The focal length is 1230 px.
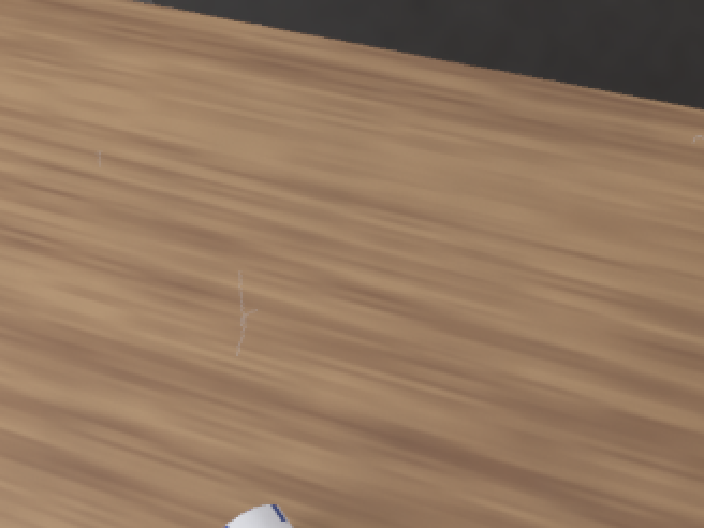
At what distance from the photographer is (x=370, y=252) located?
431 mm

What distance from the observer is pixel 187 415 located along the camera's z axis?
40.9cm

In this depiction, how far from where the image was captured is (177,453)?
1.323 feet

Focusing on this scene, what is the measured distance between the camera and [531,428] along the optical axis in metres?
0.394

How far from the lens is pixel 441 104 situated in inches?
17.94
